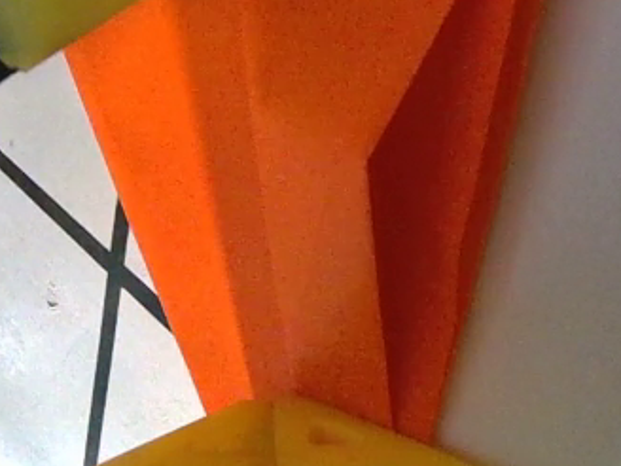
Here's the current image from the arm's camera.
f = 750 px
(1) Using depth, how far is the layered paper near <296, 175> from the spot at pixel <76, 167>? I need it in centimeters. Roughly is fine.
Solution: About 5 cm
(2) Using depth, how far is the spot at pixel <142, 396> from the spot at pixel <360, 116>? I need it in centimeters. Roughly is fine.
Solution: About 7 cm
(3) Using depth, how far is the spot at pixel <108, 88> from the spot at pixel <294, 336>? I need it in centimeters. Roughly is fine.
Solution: About 5 cm
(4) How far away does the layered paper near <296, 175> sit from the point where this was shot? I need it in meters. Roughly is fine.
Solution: About 0.08 m
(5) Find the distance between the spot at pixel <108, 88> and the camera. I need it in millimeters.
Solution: About 107 mm
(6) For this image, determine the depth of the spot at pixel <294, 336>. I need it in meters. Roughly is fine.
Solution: About 0.09 m
